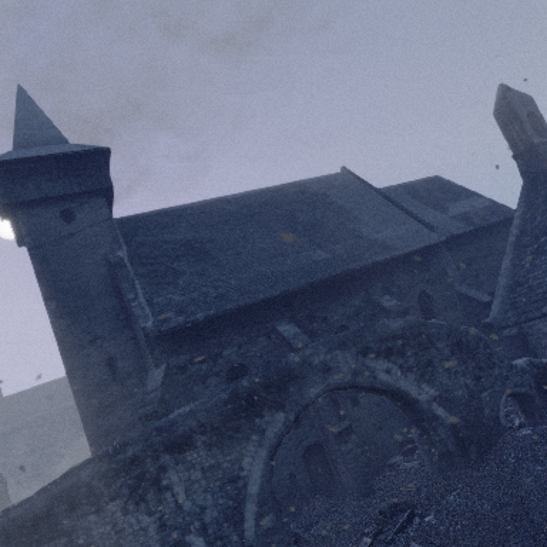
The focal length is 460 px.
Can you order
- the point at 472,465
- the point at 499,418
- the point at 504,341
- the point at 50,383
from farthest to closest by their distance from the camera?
1. the point at 50,383
2. the point at 504,341
3. the point at 499,418
4. the point at 472,465

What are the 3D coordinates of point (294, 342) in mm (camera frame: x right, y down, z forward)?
(743, 2352, 15348)

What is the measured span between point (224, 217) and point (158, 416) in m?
10.1

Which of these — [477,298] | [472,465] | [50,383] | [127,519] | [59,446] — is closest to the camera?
[127,519]

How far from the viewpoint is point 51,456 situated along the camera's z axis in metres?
34.9

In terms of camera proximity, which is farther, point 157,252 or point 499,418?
point 157,252

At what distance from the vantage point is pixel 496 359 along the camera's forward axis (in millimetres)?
13062

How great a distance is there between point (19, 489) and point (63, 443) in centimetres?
401

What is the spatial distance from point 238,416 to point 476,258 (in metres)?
15.2

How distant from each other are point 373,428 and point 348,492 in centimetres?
251

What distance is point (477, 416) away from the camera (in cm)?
1240

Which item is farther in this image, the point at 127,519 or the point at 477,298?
the point at 477,298

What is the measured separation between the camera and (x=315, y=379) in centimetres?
1164

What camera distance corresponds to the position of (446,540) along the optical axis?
8.24 metres

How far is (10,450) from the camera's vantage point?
35911mm

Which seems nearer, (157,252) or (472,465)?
(472,465)

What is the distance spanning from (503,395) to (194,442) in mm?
8833

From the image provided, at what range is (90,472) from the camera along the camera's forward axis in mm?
9968

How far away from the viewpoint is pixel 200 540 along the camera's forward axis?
393 inches

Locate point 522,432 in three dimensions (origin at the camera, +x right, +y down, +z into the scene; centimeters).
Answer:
(696, 446, 1205)

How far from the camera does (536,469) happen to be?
33.8ft

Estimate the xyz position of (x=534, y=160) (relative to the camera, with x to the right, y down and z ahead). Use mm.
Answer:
(12106, -5215, 20013)

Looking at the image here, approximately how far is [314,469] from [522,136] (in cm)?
1740
